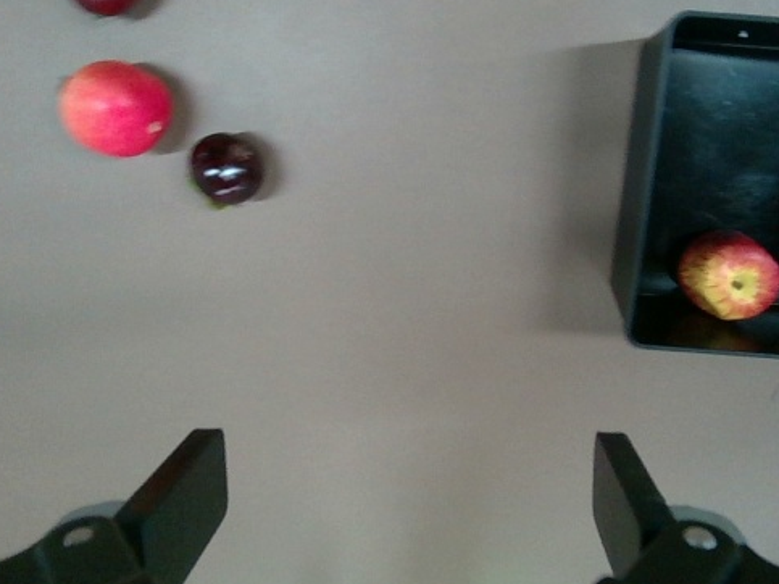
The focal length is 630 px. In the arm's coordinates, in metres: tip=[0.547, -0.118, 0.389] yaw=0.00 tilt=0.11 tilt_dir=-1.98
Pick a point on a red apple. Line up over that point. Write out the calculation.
Red apple: pixel (115, 107)
Going straight down, the gripper lands at: (457, 212)
Offset right in the picture ≈ -0.261 m
Offset up in the picture ≈ 0.097 m
Picture right, in the arm's axes = (cos(yaw), sin(yaw)) = (cos(0.00), sin(0.00)) = (1.000, 0.000)
Picture up, in the arm's axes = (-sin(yaw), cos(yaw)) = (0.000, 1.000)
Move = offset right × picture right + offset up × picture up = -0.261 × (1.000, 0.000) + 0.097 × (0.000, 1.000) = (-0.261, 0.097) m
Target = tip + move = (0.547, -0.118) + (-0.261, 0.097) = (0.286, -0.021) m
Distance to move = √((-0.261)² + 0.097²) = 0.278 m
Lined up to begin with (within 0.02 m)? 0.278 ≥ 0.02, so no
